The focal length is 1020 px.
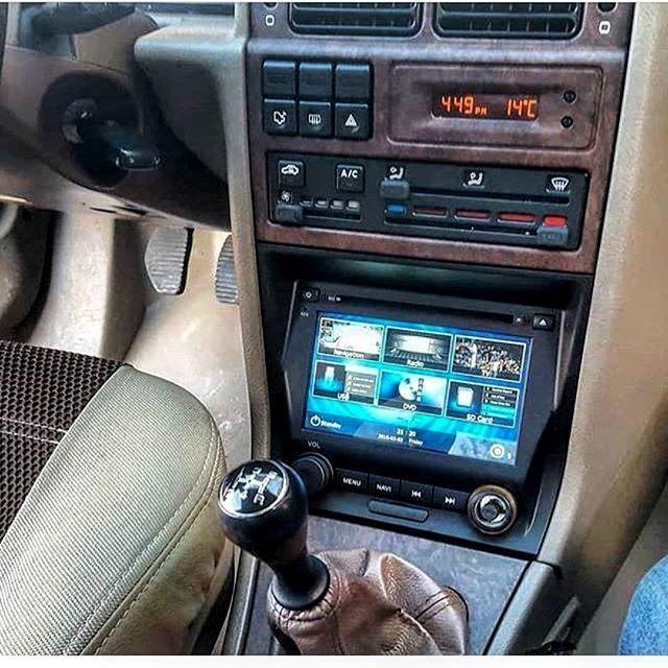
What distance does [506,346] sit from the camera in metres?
0.95

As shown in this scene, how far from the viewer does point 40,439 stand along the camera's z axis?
0.81 meters

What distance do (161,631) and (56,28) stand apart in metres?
0.51

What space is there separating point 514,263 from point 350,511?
0.99 feet

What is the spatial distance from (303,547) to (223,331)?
2.62 ft

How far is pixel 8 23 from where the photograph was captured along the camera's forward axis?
86 cm

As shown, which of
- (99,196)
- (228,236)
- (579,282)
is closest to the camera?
(579,282)

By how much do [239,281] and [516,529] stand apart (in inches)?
14.3

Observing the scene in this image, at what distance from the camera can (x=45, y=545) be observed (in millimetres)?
737

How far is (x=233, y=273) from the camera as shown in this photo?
1.38 meters

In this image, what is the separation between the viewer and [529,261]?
0.88m

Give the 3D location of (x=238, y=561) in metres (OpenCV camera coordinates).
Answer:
(-0.10, 0.23, 1.03)

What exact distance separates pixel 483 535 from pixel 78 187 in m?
0.54

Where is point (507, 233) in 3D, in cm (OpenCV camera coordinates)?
(15, -9, 88)

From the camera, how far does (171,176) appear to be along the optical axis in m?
1.09

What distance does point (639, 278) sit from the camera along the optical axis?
85 centimetres

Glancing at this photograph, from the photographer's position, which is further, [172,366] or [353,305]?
[172,366]

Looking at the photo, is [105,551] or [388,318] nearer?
[105,551]

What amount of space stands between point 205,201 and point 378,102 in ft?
1.14

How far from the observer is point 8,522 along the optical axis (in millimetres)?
764

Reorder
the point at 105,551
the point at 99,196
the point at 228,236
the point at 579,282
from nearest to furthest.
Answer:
the point at 105,551, the point at 579,282, the point at 99,196, the point at 228,236

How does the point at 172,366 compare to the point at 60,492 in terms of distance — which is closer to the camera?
the point at 60,492

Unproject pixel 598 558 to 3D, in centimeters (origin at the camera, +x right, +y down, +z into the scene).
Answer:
(26, 22, 102)
